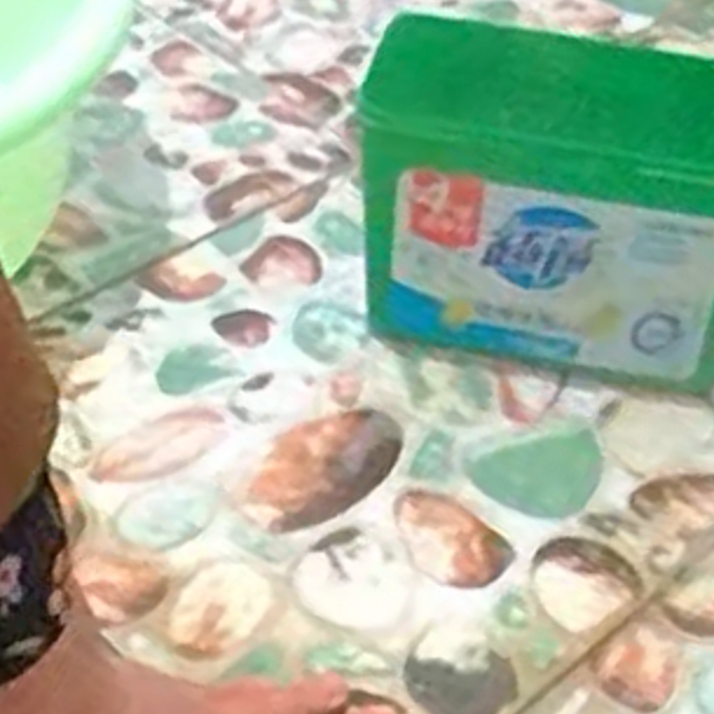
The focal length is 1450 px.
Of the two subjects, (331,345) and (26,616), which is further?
(331,345)

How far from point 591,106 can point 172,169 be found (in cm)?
26.8

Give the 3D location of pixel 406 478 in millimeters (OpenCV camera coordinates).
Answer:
(21, 52, 619)

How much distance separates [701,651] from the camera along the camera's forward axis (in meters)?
0.561

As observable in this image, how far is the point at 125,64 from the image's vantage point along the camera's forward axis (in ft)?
2.797

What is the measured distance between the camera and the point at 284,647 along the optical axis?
1.824 feet

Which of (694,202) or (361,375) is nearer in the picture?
(694,202)

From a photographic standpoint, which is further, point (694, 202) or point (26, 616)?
point (694, 202)

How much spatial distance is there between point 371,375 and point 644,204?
15.5 cm

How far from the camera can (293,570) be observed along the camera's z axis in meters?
0.583

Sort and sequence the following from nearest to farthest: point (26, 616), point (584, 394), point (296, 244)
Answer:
point (26, 616), point (584, 394), point (296, 244)

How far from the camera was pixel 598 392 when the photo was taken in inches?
25.97

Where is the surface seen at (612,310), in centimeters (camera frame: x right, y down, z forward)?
(11.3, -2.1, 63.5)

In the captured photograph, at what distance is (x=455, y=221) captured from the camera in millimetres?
616

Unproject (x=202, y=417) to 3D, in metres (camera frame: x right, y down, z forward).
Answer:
(-0.068, 0.027, 0.642)

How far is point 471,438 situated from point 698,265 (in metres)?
0.124

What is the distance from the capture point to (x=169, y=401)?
25.63 inches

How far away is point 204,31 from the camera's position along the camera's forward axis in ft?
2.851

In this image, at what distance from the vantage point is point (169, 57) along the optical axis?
853mm

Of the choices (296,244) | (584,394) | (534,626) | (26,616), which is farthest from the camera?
(296,244)

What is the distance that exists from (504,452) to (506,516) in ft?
0.120

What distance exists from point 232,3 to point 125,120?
0.118 m

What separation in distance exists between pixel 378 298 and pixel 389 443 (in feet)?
0.247
